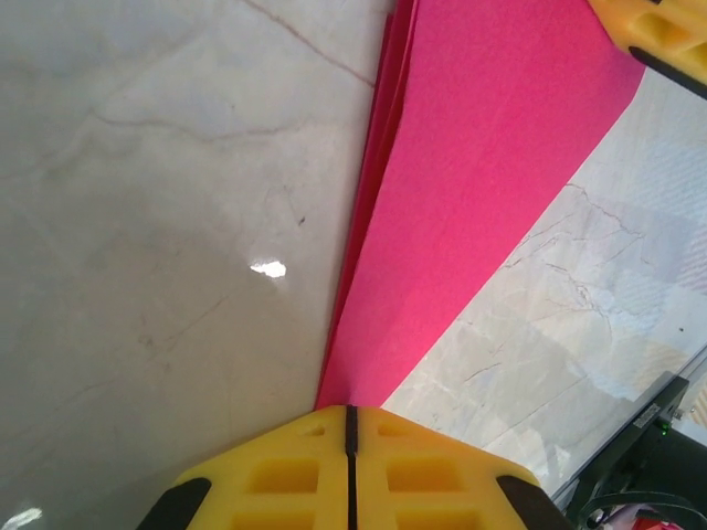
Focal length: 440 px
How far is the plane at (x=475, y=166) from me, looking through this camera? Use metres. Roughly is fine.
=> 0.09 m
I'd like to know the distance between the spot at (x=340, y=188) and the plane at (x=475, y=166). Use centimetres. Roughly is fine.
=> 3 cm
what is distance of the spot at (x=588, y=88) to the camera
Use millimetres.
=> 104 mm
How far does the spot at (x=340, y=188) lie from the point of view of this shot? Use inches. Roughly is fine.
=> 3 in
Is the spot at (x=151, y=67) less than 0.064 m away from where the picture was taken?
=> Yes
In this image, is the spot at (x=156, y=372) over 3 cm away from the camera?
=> Yes
